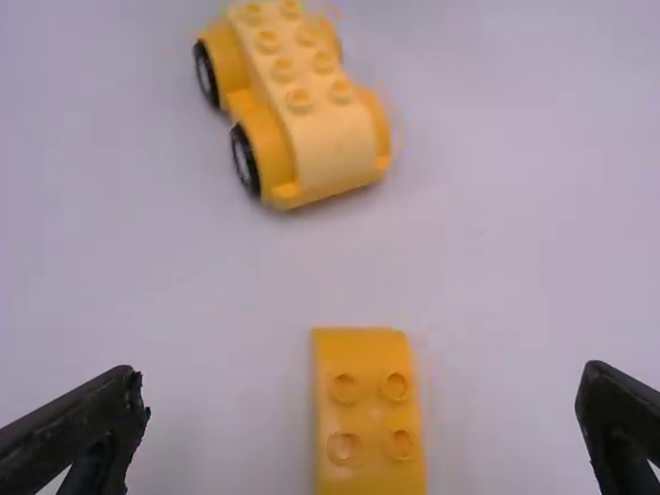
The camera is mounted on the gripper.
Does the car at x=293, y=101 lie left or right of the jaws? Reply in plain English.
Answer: The side of the gripper that the car at x=293, y=101 is on is the left.
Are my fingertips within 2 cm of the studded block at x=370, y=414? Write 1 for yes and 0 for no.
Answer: 0
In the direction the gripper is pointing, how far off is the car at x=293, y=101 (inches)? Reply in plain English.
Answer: In the gripper's forward direction, the gap from the tips to the car at x=293, y=101 measures 4 in.
